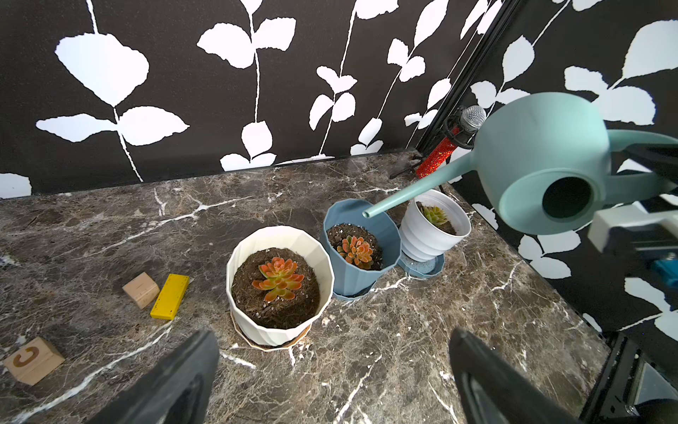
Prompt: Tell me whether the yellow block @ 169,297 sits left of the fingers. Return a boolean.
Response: True

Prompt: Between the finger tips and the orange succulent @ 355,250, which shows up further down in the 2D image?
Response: In the 2D image, the finger tips appear further down.

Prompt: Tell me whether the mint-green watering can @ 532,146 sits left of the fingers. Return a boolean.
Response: False

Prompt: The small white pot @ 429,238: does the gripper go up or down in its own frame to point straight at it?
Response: To aim directly at the small white pot @ 429,238, the end effector must shift, in its own frame, down.

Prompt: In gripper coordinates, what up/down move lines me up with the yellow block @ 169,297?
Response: The up/down move of the end effector in its own frame that lines it up with the yellow block @ 169,297 is 18.2 centimeters down.

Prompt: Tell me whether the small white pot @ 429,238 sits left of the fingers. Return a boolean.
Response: False

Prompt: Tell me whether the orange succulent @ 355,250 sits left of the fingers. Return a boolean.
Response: False

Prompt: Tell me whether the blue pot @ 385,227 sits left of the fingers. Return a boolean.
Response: False

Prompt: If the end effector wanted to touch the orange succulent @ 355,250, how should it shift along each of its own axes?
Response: The gripper should go 3.7 centimeters right, 15.2 centimeters down and 25.9 centimeters forward.

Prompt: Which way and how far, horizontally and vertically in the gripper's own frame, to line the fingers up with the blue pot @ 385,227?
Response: In the gripper's own frame, pointing the fingers straight at the blue pot @ 385,227 calls for a shift of 9.7 centimeters right and 14.2 centimeters down.

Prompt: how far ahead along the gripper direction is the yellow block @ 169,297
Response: That'd be 19.2 centimeters.

